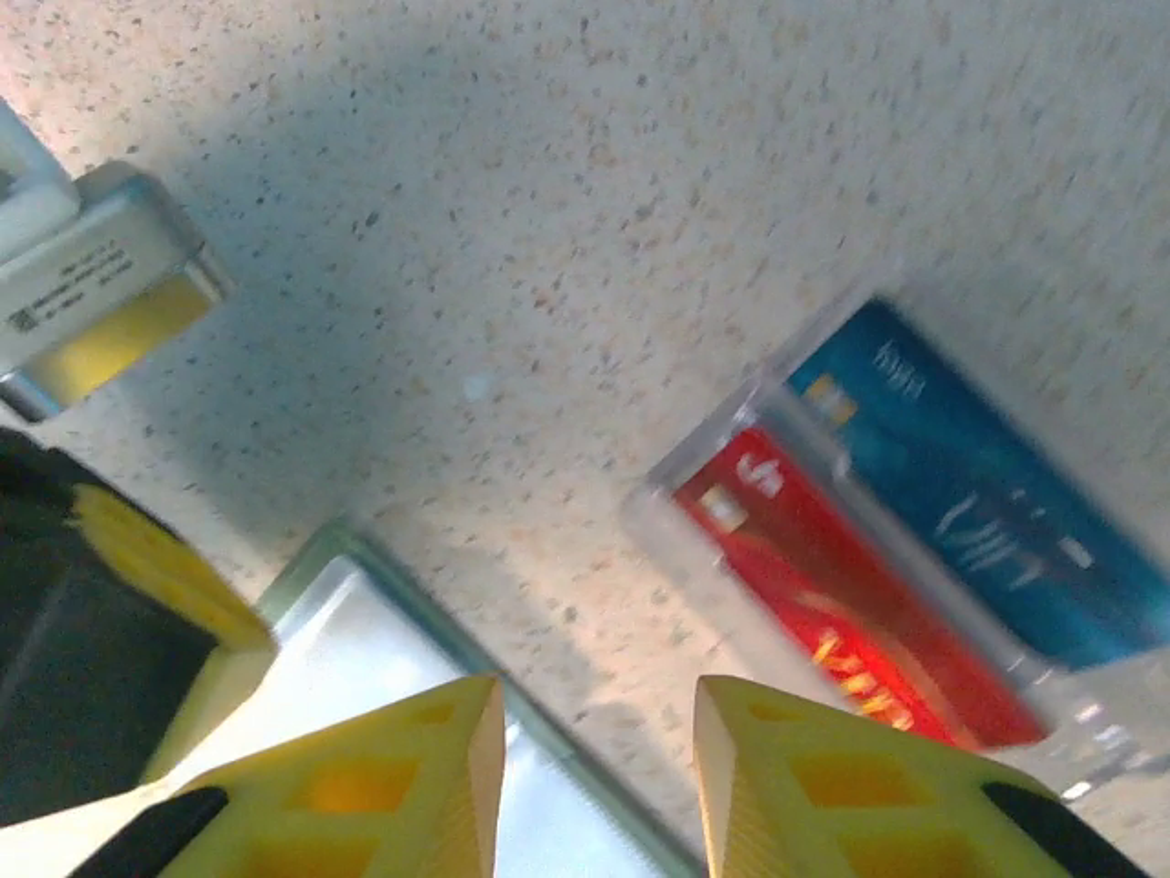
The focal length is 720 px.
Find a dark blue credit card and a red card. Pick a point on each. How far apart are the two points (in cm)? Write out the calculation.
Dark blue credit card: pixel (973, 485), depth ≈ 14.1 cm
Red card: pixel (911, 675), depth ≈ 15.5 cm
Gap in the image plane ≈ 4.3 cm
Depth gap = 15.5 − 14.1 = 1.4 cm
Straight-line distance = √(gap in the image plane² + depth gap²) = √(4.3² + 1.4²) = 4.5 cm
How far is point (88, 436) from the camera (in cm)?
24.4
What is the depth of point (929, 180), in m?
0.190
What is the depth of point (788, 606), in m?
0.169
